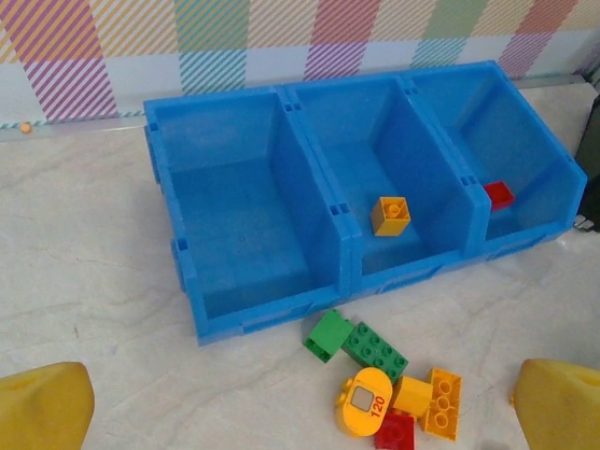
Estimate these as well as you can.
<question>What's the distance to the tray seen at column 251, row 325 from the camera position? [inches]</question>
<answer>16.3 inches</answer>
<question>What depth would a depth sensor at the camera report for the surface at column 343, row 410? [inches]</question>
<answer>15.3 inches</answer>
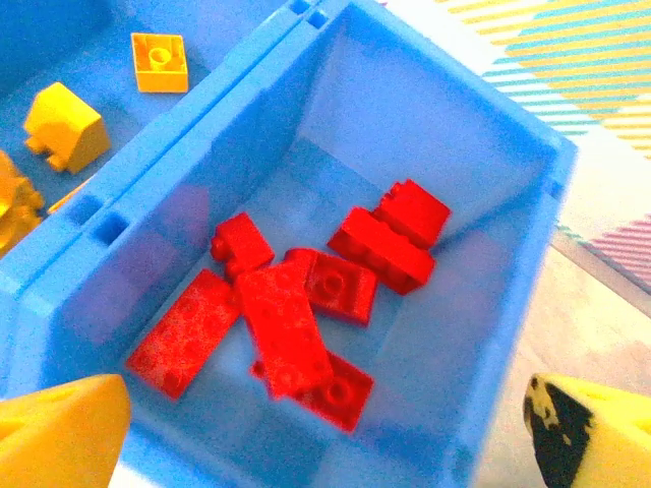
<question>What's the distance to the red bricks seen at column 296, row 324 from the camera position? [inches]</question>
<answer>7.9 inches</answer>
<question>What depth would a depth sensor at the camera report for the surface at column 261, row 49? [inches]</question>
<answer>6.8 inches</answer>
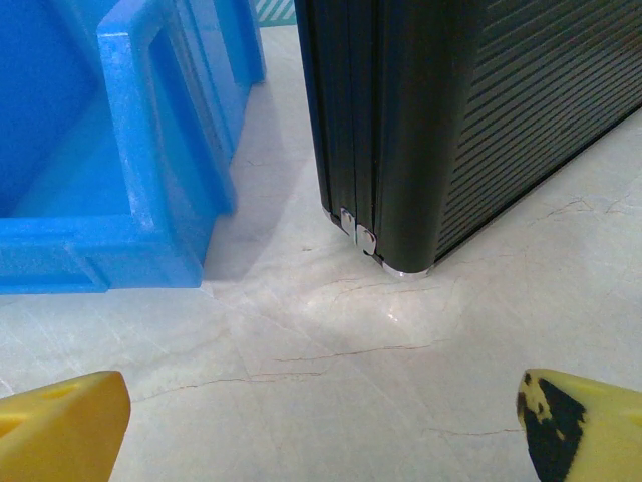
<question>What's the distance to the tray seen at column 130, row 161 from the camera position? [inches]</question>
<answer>5.2 inches</answer>
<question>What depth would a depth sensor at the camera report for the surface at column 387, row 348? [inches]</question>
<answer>6.5 inches</answer>
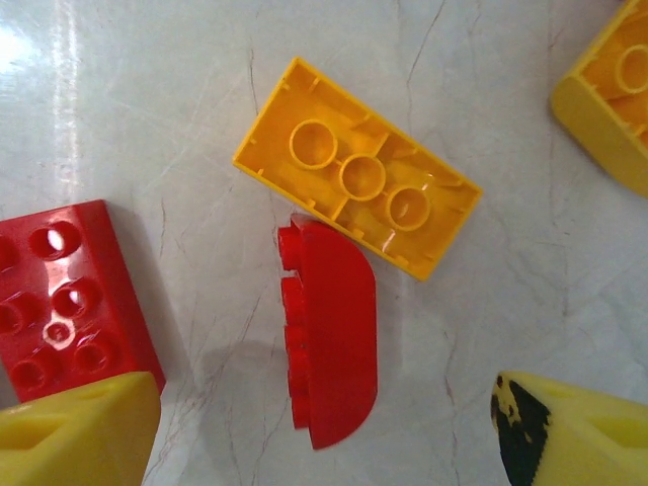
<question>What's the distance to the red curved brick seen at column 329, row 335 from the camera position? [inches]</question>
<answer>4.2 inches</answer>
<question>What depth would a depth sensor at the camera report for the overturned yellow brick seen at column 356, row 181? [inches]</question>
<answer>4.4 inches</answer>
